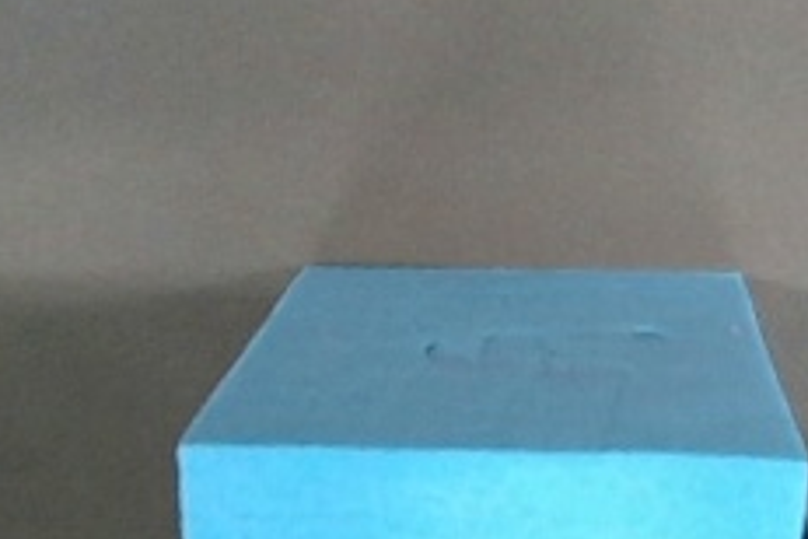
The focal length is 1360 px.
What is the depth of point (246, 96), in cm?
17.8
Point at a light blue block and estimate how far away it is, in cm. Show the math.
Pixel: (424, 439)
Opposite edges: (183, 442), (799, 442)
Apparent size = 799 - 183 = 616 px
Physical size: about 5.7 cm
Depth = focal length * physical size / apparent size = 1360 * 5.7 / 616 = 12.6 cm
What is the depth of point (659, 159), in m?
0.177
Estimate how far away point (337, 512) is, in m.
0.124
